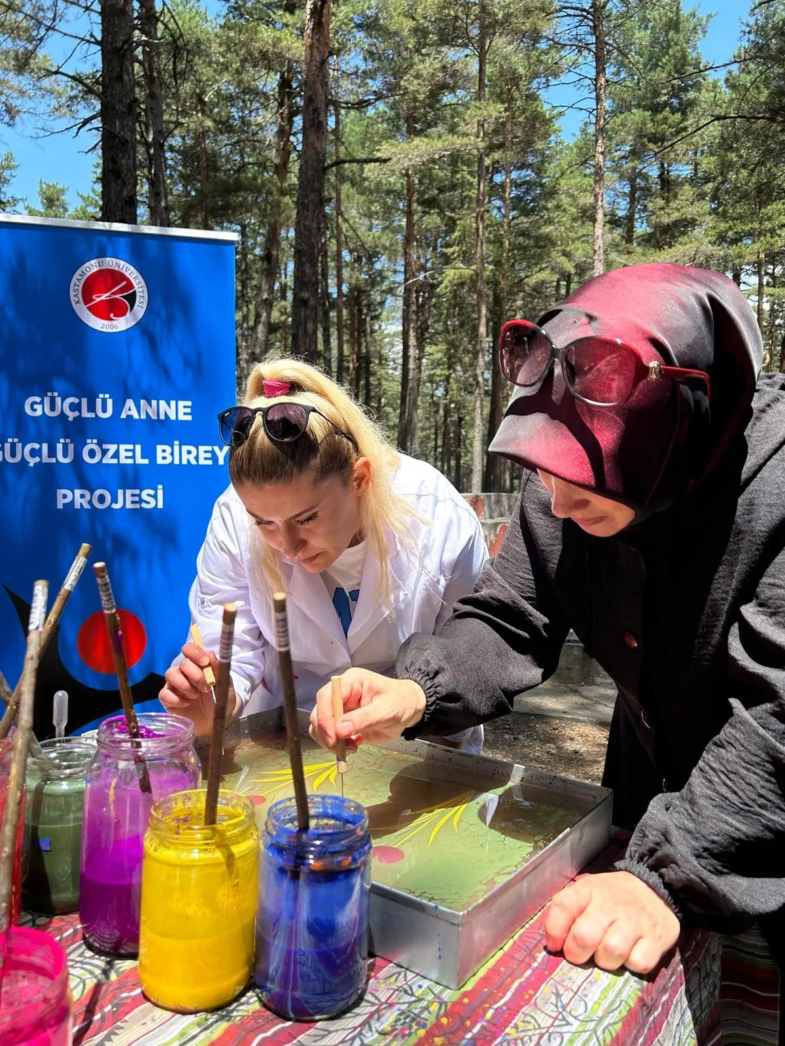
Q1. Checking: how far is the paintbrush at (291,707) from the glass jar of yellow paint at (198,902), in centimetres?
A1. 15.8

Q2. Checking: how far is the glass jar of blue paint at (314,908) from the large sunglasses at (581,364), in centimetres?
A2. 47.6

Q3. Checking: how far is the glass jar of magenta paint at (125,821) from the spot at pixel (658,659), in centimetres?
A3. 49.5

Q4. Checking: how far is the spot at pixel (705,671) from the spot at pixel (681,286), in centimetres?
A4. 33.8

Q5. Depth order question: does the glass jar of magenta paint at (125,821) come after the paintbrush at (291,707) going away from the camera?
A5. yes

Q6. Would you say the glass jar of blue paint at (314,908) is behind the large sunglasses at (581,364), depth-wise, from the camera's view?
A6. no

